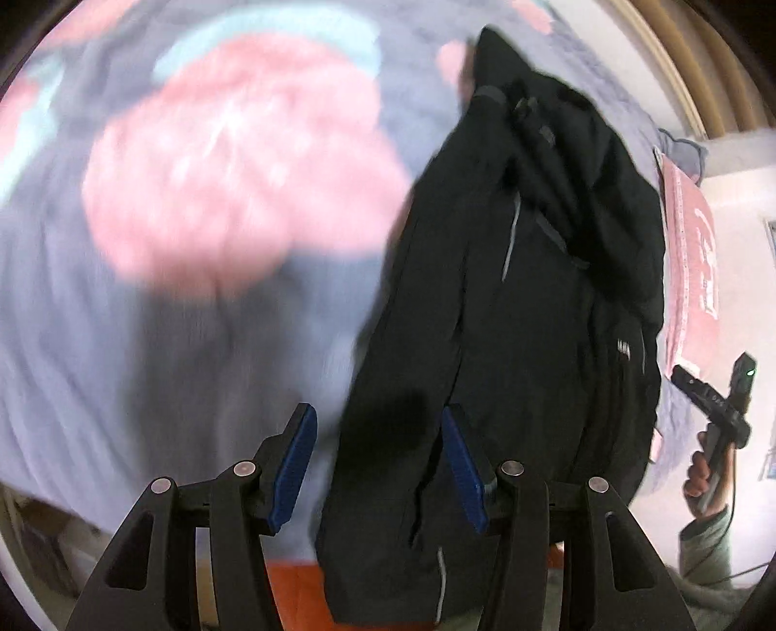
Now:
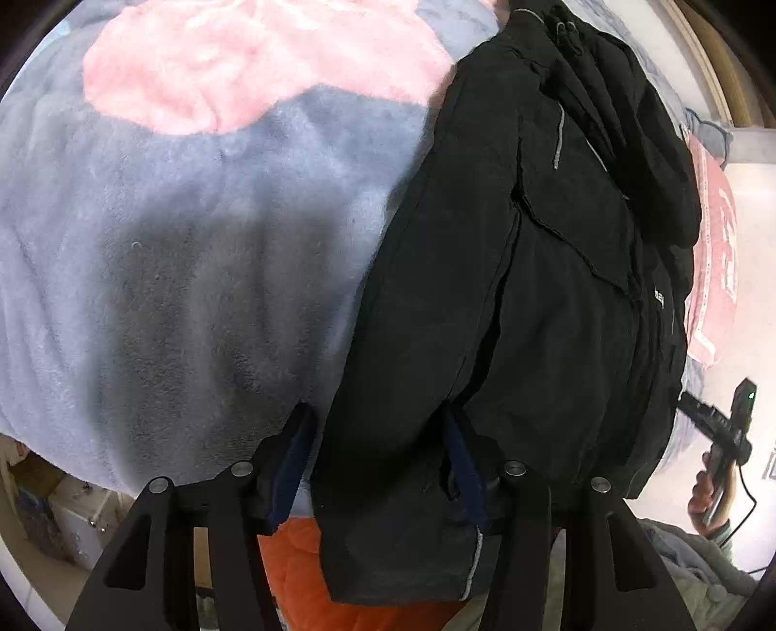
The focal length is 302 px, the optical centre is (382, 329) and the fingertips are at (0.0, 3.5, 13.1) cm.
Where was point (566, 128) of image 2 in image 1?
[520, 224]
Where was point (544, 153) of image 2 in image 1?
[493, 269]
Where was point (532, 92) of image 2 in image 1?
[485, 203]
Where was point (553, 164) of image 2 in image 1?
[501, 276]
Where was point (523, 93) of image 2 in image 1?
[475, 212]
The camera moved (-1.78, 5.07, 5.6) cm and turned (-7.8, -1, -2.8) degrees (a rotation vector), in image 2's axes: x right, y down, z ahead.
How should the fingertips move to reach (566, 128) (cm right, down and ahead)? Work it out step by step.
Same point in image 1: (520, 224)
Lens distortion: too large to triangulate
Depth by eye ≈ 16.9 cm
Right of the camera ≈ 14.9 cm
Down from the camera ≈ -16.3 cm
Offset = (right, down, depth) − fingertips = (14.9, -16.3, 16.9) − (0.0, 3.5, 13.1) = (14.9, -19.8, 3.8) cm
Between the fingers? no
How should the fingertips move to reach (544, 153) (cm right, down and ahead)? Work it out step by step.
Same point in image 1: (493, 269)
Lens distortion: too large to triangulate
Depth by eye ≈ 15.4 cm
Right of the camera ≈ 10.8 cm
Down from the camera ≈ -11.7 cm
Offset = (right, down, depth) − fingertips = (10.8, -11.7, 15.4) − (0.0, 3.5, 13.1) = (10.8, -15.2, 2.3) cm
Between the fingers? no
